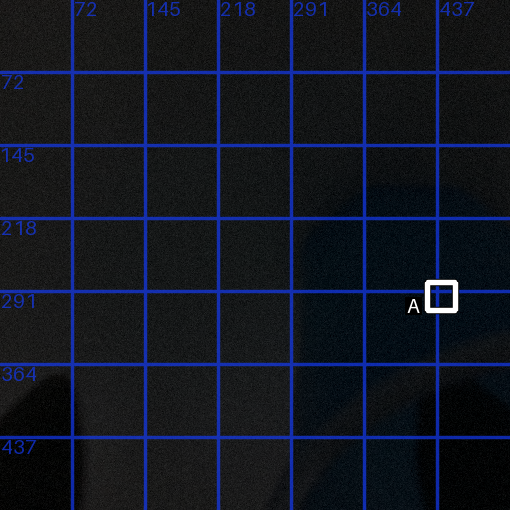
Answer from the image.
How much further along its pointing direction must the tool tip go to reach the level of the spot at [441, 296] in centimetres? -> approximately 1.3 centimetres
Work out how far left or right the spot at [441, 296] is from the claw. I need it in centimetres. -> 3.7 centimetres to the right
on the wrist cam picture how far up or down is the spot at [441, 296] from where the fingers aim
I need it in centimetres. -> 1.7 centimetres up
